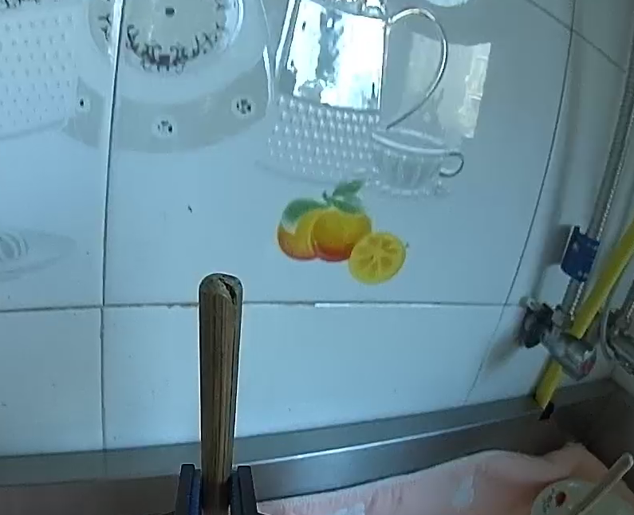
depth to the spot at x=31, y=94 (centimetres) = 20
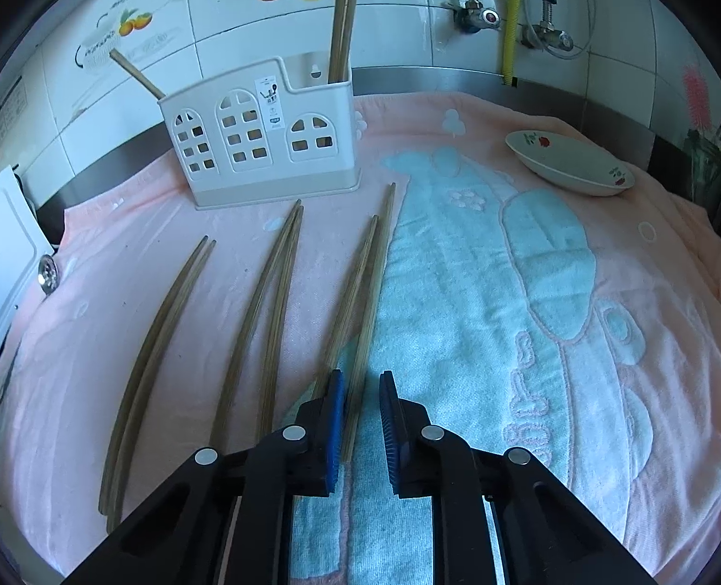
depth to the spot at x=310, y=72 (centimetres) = 22
